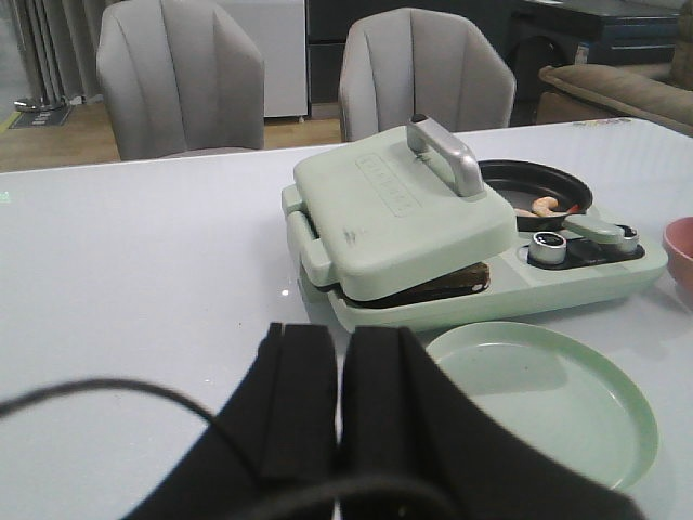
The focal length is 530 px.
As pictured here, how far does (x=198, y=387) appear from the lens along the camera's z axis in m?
0.46

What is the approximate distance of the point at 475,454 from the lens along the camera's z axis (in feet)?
0.23

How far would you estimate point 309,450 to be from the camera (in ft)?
0.25

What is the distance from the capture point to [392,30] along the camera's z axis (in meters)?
1.42

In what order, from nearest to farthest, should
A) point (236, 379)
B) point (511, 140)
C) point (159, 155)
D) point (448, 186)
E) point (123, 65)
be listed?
point (236, 379), point (448, 186), point (511, 140), point (123, 65), point (159, 155)

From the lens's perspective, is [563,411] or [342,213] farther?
[342,213]

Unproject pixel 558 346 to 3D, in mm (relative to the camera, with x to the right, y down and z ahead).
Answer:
(190, 99, 482)

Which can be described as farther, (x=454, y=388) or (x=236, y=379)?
(x=236, y=379)

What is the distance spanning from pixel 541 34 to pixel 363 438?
2437mm

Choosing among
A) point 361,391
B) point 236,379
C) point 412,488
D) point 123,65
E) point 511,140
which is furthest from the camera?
point 123,65

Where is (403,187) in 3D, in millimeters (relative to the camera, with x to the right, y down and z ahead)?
(55, -47, 521)

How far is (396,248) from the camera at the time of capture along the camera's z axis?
1.464ft

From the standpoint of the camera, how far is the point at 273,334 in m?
0.11

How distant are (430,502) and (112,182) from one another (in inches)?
33.24

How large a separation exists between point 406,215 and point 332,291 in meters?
0.10

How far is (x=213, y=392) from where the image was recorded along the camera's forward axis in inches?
17.72

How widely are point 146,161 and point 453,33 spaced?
3.035 ft

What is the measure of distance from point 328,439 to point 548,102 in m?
2.03

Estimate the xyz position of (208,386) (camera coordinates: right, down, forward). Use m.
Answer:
(-0.119, 0.128, 0.456)

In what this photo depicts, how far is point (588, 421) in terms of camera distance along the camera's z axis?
0.42 m

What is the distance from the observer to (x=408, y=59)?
1451 millimetres

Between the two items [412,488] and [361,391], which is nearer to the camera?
[412,488]

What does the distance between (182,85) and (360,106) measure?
643 millimetres
